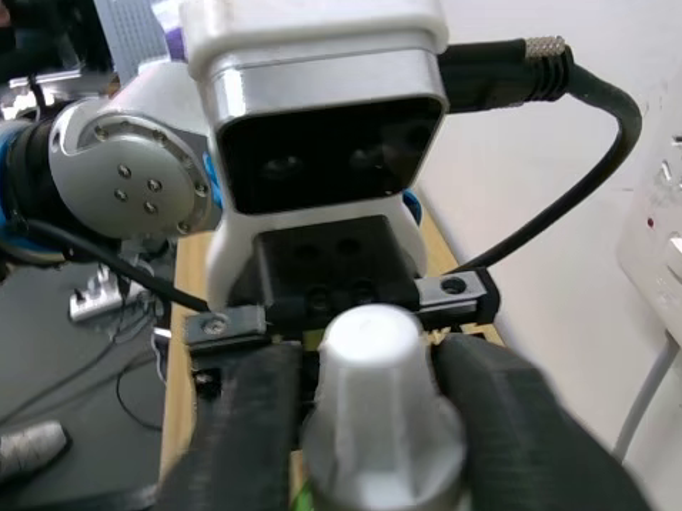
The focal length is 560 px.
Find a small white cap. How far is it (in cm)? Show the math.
Location: (384, 443)
Edge pixels: (304, 456), (461, 429)
Span in the image = sqrt((461 - 304)^2 + (456 - 429)^2) = 159 px
Real span ≈ 2.6 cm
Distance from the camera = focal length * real span / span in the image = 560 * 2.6 / 159 = 9.2 cm
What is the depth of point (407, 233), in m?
0.160
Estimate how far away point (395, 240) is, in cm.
14.8
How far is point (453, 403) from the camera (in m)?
0.092
